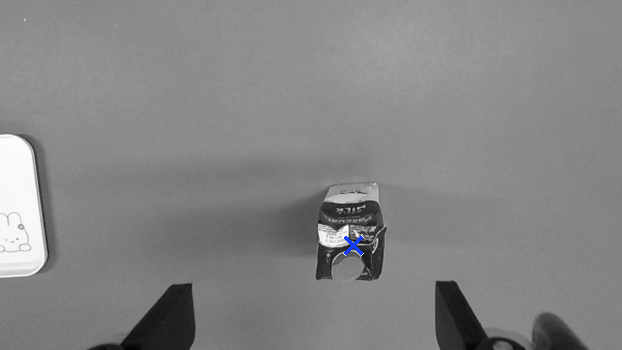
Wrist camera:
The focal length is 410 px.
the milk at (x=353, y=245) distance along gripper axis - 25 centimeters
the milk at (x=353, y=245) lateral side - Right
